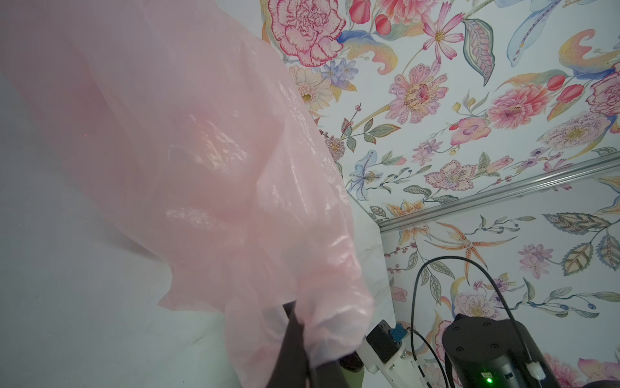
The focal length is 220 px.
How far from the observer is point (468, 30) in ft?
1.410

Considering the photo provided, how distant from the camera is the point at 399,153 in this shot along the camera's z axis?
2.225ft

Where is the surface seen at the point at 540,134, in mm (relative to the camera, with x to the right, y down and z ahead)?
(639, -139, 593)

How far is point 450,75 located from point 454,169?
323 millimetres

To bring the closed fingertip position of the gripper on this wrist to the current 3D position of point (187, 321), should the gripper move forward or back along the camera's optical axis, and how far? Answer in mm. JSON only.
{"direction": "forward", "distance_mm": 136}

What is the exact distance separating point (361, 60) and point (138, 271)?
0.515 metres

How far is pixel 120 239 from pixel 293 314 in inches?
8.29

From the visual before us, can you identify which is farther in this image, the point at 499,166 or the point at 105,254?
the point at 499,166

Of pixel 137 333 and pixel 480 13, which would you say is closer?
pixel 137 333

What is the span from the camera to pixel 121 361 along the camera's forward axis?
18.2 centimetres

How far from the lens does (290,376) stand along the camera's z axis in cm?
6.5

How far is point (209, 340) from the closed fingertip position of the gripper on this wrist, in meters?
0.212

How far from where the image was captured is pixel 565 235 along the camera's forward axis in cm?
62.4

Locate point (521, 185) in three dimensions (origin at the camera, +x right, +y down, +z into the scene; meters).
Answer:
(0.714, -0.010, 0.722)

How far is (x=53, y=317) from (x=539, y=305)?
3.126ft

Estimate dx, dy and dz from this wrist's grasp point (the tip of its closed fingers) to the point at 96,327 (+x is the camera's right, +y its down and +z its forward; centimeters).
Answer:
(-17.1, 5.5, 8.3)

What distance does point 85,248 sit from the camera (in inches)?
7.36

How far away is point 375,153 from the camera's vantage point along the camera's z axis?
0.680 metres

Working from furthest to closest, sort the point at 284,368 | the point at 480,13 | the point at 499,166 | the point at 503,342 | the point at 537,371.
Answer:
the point at 499,166, the point at 480,13, the point at 503,342, the point at 537,371, the point at 284,368

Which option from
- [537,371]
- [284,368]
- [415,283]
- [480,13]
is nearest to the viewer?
[284,368]

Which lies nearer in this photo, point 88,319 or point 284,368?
point 284,368

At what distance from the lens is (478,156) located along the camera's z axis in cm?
66.6

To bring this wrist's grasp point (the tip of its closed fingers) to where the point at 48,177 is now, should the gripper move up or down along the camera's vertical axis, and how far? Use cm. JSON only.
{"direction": "up", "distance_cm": 6.0}

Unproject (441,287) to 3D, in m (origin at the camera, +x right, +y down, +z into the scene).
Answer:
(0.460, 0.315, 0.743)

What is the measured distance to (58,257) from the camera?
0.568 ft

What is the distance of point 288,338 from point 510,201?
96.4 cm

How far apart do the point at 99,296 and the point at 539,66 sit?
811 millimetres
